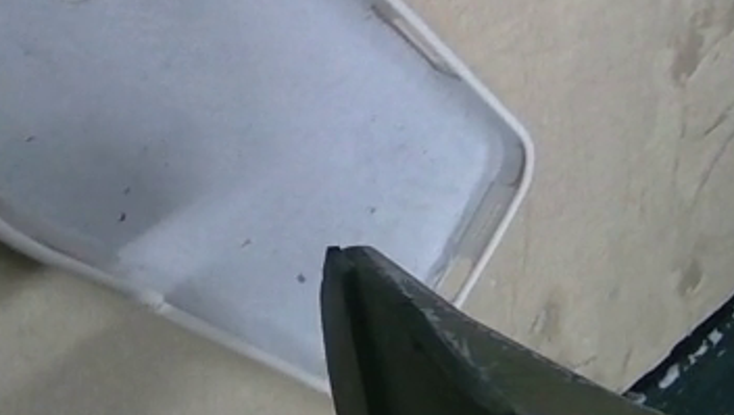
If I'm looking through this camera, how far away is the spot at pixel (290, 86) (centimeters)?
17.9 centimeters
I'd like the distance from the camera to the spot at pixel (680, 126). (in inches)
11.4 inches
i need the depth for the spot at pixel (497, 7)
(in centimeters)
21.7 centimeters
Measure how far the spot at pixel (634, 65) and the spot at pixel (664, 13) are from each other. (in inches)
0.7 inches
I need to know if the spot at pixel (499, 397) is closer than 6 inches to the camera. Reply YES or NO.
YES
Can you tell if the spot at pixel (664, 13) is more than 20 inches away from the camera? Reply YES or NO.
NO
